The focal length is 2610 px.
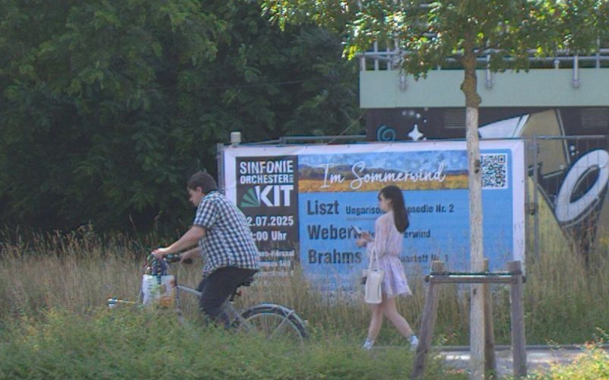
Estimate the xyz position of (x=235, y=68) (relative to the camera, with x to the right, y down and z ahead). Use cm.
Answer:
(-96, -169, 3632)

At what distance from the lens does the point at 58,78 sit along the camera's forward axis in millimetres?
30690

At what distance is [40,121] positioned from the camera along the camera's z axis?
36.1 m

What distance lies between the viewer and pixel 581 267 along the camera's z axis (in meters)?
26.4

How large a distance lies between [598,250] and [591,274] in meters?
0.55

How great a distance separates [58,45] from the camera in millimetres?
30460

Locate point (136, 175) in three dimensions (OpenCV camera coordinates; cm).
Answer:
(-234, -21, 3628)

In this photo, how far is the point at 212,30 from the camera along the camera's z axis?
31049 millimetres

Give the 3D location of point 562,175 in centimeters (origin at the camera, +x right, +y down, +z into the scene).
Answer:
(276, -15, 2793)

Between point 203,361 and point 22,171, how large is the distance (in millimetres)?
19348

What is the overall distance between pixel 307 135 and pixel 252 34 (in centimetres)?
486

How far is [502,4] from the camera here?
17312mm

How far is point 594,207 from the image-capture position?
28338 mm

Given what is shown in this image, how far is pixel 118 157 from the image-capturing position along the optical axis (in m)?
36.2

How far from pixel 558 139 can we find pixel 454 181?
1180 millimetres

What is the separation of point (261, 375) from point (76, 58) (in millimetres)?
12825

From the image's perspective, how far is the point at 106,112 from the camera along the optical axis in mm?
36813
